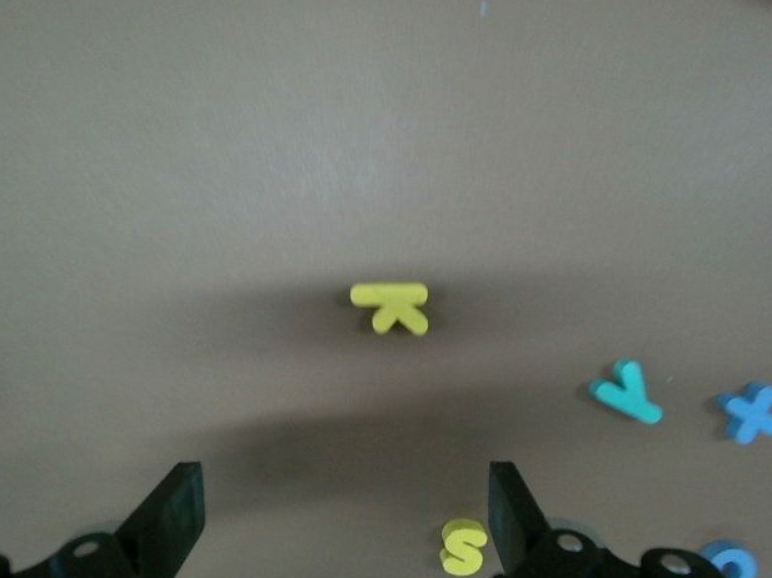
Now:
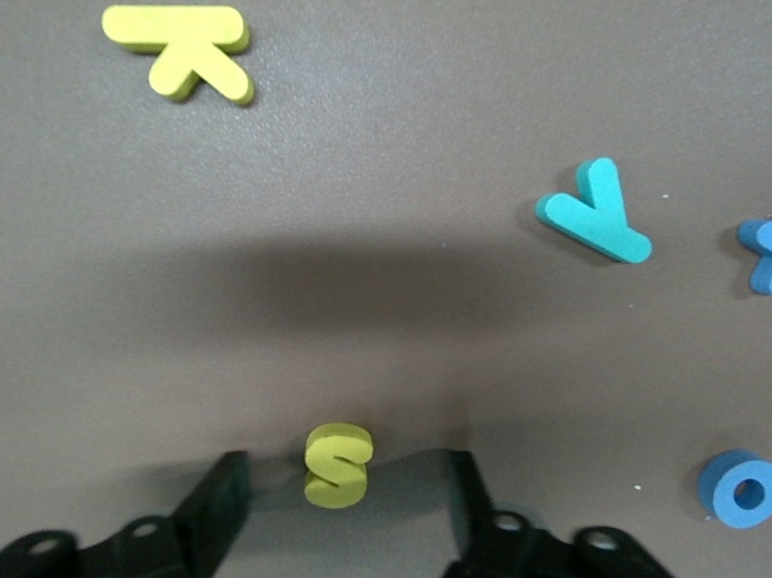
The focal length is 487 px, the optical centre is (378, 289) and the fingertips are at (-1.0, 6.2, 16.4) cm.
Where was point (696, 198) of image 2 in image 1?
[689, 381]
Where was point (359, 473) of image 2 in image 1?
[478, 553]
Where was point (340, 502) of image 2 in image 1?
[465, 571]
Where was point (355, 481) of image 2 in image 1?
[475, 558]
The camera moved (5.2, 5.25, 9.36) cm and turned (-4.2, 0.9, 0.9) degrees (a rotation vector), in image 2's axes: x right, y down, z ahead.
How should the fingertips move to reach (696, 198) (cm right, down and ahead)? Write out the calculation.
Match in image 1: (689, 381)
Lens distortion: small
Corrected for the turn = (689, 381) rotated by (4.2, -0.9, -0.9) degrees = (676, 339)
Disparity in y = 339 - 198 = 141 px
Pixels from centre = 339 - 289 = 50 px
Depth = (focal length · move down - pixels from centre · move ahead) / disparity = (487 · 5.25 - 50 · 9.36) / 141 = (2556.75 - 468) / 141 = 2088.75 / 141 = 14.8 cm
Right of the camera = (x - centre x) · depth / focal length = (696 - 378) · 14.8 / 487 = 9.7 cm
Down from the camera = (y - centre y) · depth / focal length = (198 - 289) · 14.8 / 487 = -2.8 cm
Offset = (right, down, depth) - fingertips = (9.7, -2.8, 14.8) - (-1.0, 6.2, 16.4) = (10.7, -9.0, -1.6) cm
Would the fingertips close on that exact spot? no
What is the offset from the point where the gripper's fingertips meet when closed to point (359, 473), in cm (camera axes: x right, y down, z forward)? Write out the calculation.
Match in image 1: (478, 553)
Lens distortion: small
Corrected for the turn = (478, 553) rotated by (4.2, -0.9, -0.9) degrees = (470, 506)
Disparity in x = 470 - 359 = 111 px
Pixels from centre = 470 - 378 = 92 px
Depth = (focal length · move right - pixels from centre · move ahead) / disparity = (487 · 5.2 - 92 · 9.36) / 111 = (2532.4 - 861.12) / 111 = 1671.28 / 111 = 15.1 cm
Right of the camera = (x - centre x) · depth / focal length = (359 - 378) · 15.1 / 487 = -0.6 cm
Down from the camera = (y - centre y) · depth / focal length = (473 - 289) · 15.1 / 487 = 5.7 cm
Offset = (right, down, depth) - fingertips = (-0.6, 5.7, 15.1) - (-1.0, 6.2, 16.4) = (0.4, -0.5, -1.3) cm
Would the fingertips close on that exact spot? yes
